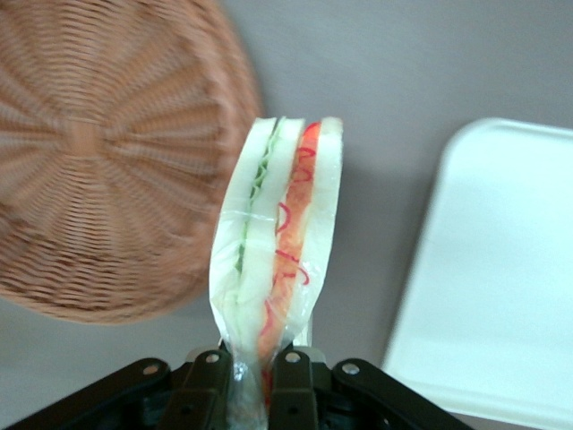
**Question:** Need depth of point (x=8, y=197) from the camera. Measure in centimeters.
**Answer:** 30.2 centimeters

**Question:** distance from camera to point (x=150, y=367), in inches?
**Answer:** 4.3 inches

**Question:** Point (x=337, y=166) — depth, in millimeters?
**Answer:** 152 millimeters

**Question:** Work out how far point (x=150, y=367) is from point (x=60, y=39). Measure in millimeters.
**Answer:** 266 millimeters

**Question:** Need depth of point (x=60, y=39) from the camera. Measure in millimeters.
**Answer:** 257 millimeters

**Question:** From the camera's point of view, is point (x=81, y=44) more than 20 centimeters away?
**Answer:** yes

